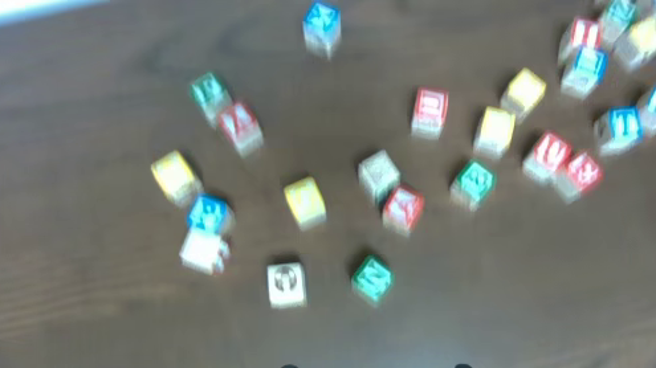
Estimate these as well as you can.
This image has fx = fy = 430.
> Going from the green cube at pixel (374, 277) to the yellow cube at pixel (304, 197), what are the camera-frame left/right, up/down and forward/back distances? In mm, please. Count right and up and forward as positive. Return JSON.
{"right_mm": -65, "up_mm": 73, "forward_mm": 13}
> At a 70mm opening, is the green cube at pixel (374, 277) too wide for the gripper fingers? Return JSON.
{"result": false}
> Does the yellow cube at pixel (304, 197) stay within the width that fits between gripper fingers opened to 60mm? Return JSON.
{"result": true}
